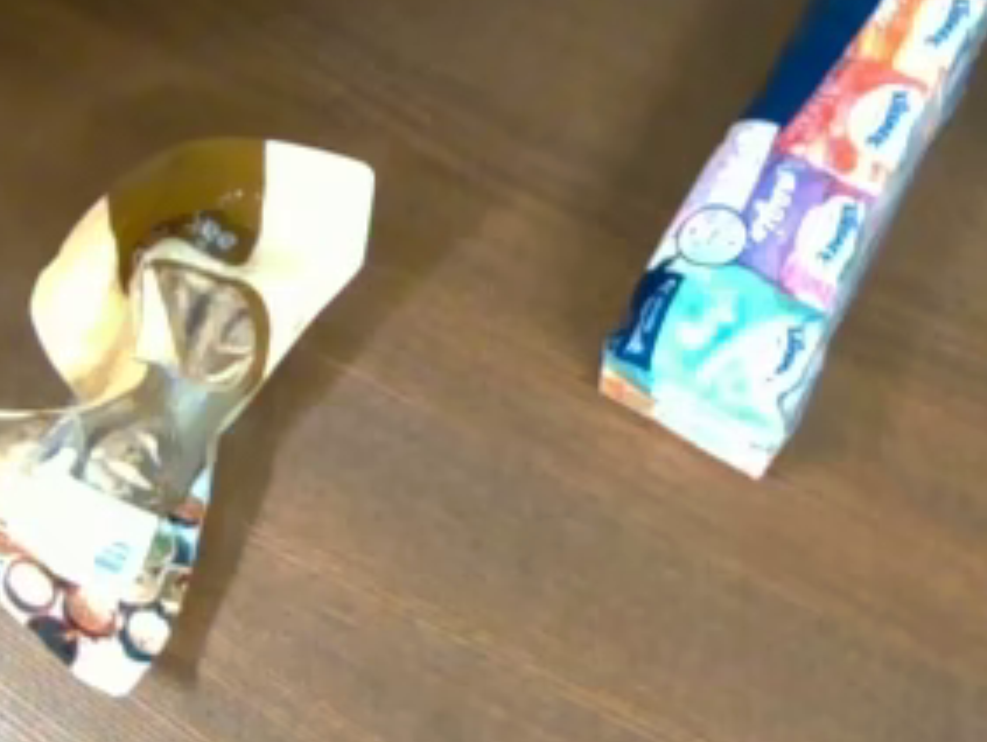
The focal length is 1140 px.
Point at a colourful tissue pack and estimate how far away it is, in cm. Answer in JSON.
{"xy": [715, 348], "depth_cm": 40.0}
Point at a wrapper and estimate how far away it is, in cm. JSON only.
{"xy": [54, 495], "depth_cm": 40.8}
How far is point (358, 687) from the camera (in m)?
0.421
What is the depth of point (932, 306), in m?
0.468
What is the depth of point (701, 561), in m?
0.433
